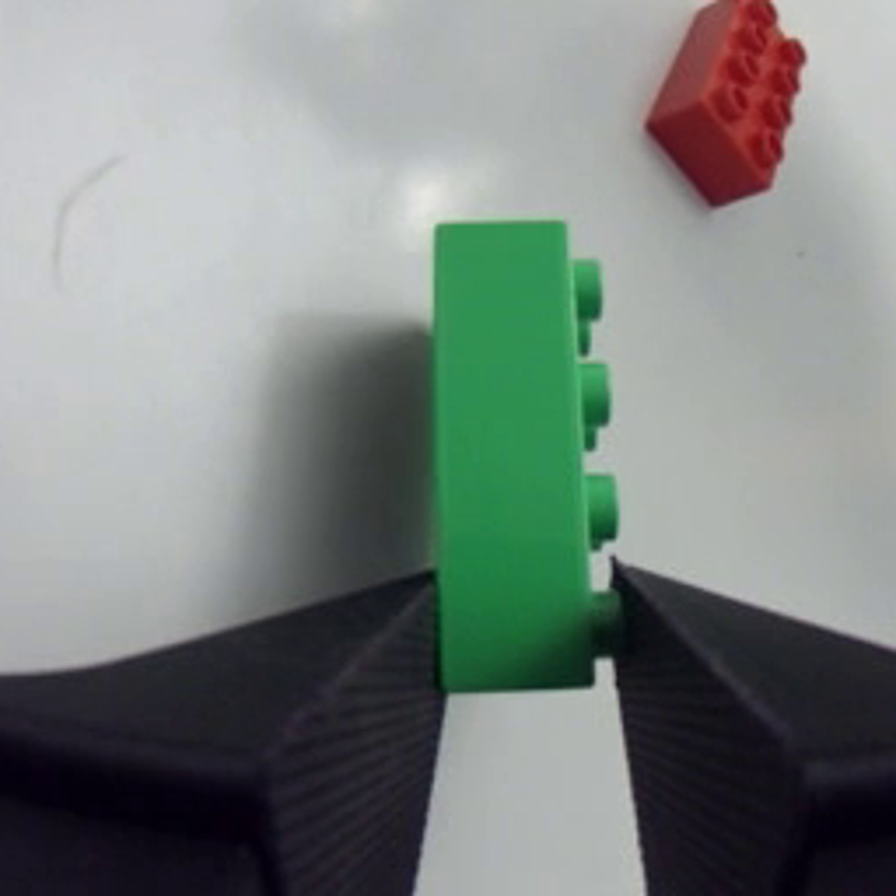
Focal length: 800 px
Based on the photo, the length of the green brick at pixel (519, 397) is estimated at 3 inches.
